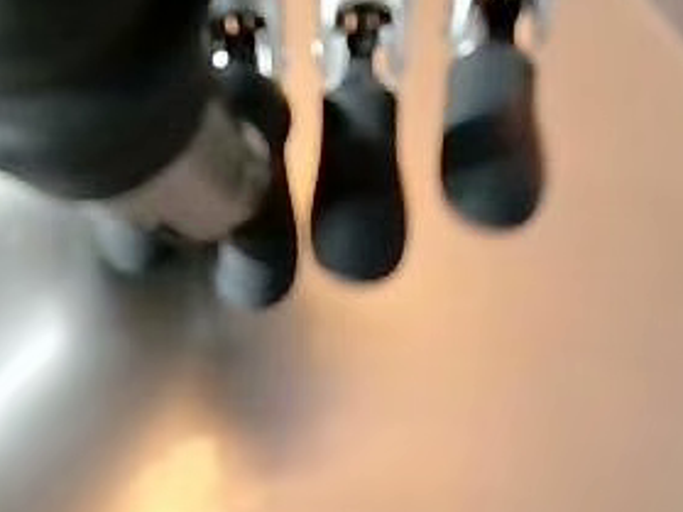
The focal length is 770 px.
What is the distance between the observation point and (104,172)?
6.2 centimetres

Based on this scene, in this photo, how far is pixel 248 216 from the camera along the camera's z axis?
0.14 m

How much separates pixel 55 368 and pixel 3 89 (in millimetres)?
184

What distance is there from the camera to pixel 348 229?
113 millimetres

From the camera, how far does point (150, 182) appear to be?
70mm

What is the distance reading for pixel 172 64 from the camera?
0.197 ft

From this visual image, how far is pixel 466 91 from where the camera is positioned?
4.56 inches

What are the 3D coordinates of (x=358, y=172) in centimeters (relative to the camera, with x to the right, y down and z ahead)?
(0.2, -1.3, 11.7)

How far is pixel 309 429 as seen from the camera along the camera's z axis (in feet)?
0.73

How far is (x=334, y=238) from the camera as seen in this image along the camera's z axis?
11.3 cm

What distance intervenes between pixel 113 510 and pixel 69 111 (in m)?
0.17

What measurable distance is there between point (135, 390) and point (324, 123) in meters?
0.13

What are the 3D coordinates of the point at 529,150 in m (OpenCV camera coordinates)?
(0.026, -0.015, 0.110)

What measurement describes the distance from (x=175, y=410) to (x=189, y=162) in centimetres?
15.9

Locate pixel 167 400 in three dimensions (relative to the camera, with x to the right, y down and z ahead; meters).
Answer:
(-0.050, 0.042, 0.221)

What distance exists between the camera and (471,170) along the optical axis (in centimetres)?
10.7

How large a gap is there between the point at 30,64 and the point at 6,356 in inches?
7.62
